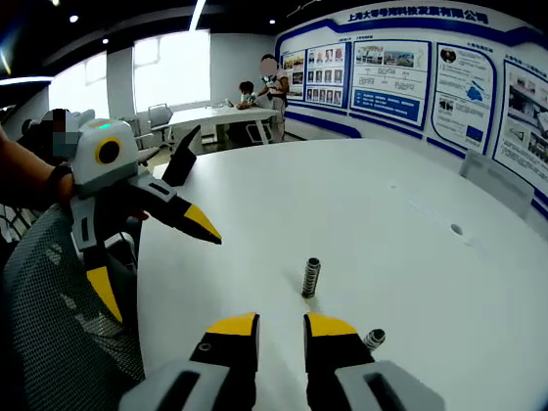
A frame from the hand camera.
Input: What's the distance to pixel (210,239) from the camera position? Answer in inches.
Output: about 8.2 inches
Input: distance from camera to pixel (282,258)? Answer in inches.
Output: about 11.1 inches
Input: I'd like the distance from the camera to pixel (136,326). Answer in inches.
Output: about 7.2 inches
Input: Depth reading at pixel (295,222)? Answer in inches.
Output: about 14.1 inches
